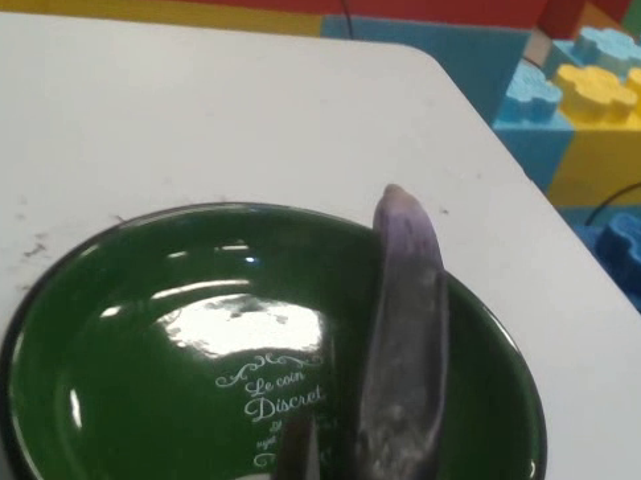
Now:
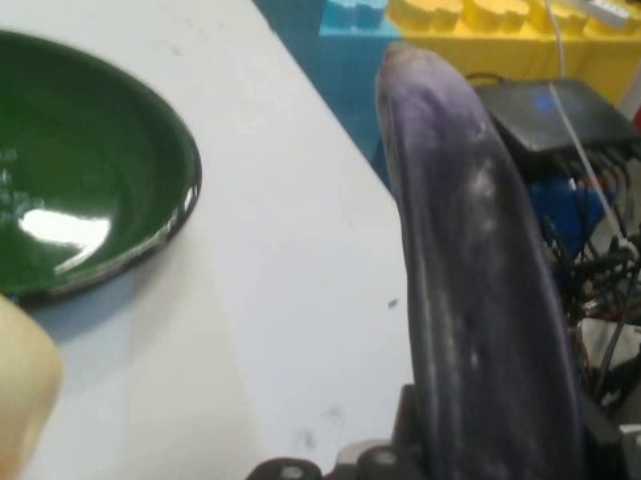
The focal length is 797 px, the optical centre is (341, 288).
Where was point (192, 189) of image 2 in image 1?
[542, 430]
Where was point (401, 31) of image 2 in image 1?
[572, 124]
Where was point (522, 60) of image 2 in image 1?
out of view
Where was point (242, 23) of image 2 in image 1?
[499, 171]
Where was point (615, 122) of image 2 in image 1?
out of view
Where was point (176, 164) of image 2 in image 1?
[509, 388]
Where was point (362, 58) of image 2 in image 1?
[531, 152]
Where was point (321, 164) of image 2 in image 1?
[626, 358]
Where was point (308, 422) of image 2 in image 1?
out of view
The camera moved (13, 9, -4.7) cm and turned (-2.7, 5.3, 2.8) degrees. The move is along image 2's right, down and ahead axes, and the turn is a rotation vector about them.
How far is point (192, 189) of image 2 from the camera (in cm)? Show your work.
Same point in image 1: (542, 430)
Lens distortion: small
Corrected for the turn = (542, 430) rotated by (2.7, -5.3, -2.8) degrees = (470, 381)
Shift in x = 470 − 192 = 278 px
Pixels from centre = 470 − 341 = 129 px
Depth = (focal length × move right − pixels from centre × move ahead) ÷ shift = (797 × 13 − 129 × (-4.7)) ÷ 278 = (10361 − (-606.3)) ÷ 278 = 10967.3 ÷ 278 = 39.5 cm
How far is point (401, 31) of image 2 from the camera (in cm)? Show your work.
Same point in image 1: (572, 124)
Lens distortion: small
Corrected for the turn = (572, 124) rotated by (2.7, -5.3, -2.8) degrees = (487, 79)
Shift in x = 487 − 401 = 86 px
Pixels from centre = 487 − 341 = 146 px
Depth = (focal length × move right − pixels from centre × move ahead) ÷ shift = (797 × 13 − 146 × (-4.7)) ÷ 86 = (10361 − (-686.2)) ÷ 86 = 11047.2 ÷ 86 = 128.5 cm
